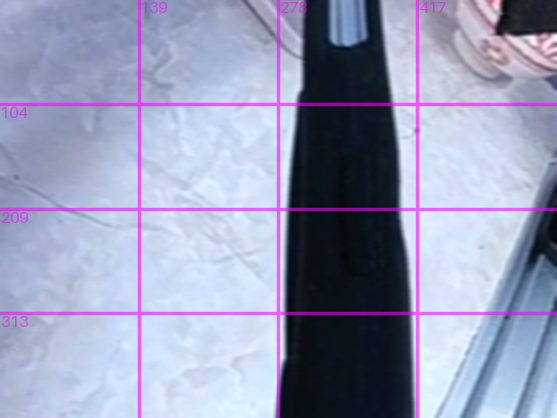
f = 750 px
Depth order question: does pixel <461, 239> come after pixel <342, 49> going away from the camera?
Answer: Yes
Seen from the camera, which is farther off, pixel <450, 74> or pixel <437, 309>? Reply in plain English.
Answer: In terms of distance to the camera, between pixel <450, 74> and pixel <437, 309> the larger belongs to pixel <450, 74>.
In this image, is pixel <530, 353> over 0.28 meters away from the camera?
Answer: Yes
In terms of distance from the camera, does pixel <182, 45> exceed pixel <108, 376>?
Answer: Yes
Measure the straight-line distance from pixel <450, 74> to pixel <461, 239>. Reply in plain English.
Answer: The vector from pixel <450, 74> to pixel <461, 239> has a length of 0.158 meters.
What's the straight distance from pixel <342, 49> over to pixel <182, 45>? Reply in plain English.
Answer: The estimated distance from pixel <182, 45> to pixel <342, 49> is 0.290 meters.
